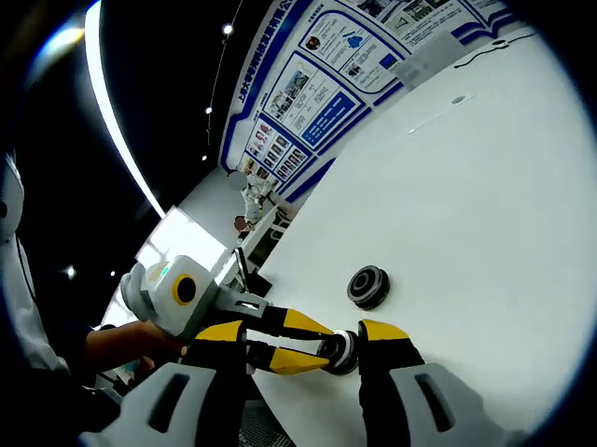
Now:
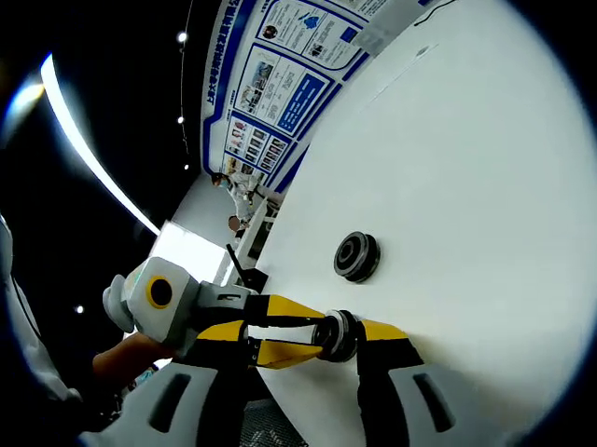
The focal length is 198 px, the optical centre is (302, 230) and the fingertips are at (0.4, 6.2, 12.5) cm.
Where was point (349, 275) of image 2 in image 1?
[360, 302]
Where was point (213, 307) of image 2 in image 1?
[229, 311]
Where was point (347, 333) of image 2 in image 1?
[352, 351]
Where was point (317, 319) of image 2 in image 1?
[326, 335]
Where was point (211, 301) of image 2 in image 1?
[228, 305]
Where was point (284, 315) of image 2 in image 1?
[298, 328]
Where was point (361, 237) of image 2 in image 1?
[376, 272]
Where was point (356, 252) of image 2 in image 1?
[370, 284]
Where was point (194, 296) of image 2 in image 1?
[212, 298]
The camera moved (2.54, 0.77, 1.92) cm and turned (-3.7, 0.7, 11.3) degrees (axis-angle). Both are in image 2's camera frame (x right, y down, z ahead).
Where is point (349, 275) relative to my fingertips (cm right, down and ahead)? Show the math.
In image 1: (360, 302)
Lens distortion: too large to triangulate
Depth by eye ~ 15.5 cm
Right of the camera = (x - centre x) * depth / focal length = (349 - 302) * 15.5 / 198 = 3.7 cm
Down from the camera = (y - centre y) * depth / focal length = (275 - 230) * 15.5 / 198 = 3.5 cm
From the fingertips = (right, down, depth) - fingertips = (3.7, 3.5, 15.5) - (0.4, 6.2, 12.5) = (3.3, -2.7, 3.0) cm
Between the fingers? no
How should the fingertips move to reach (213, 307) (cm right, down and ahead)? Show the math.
In image 1: (229, 311)
Lens distortion: too large to triangulate
Depth by eye ~ 15.6 cm
Right of the camera ~ -8.1 cm
Down from the camera ~ 7.0 cm
From the fingertips = (right, down, depth) - fingertips = (-8.1, 7.0, 15.6) - (0.4, 6.2, 12.5) = (-8.5, 0.8, 3.1) cm
Between the fingers? no
